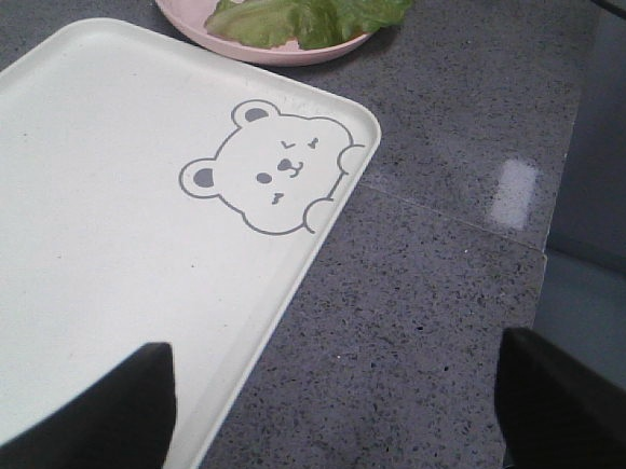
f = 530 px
the tray at 180,178 left/right of gripper: left
end effector lateral offset to the pink plate: 110 millimeters to the left
TCP approach offset of the tray at 180,178: 243 millimeters
up-down alignment to the pink plate, tool frame: 76 millimeters up
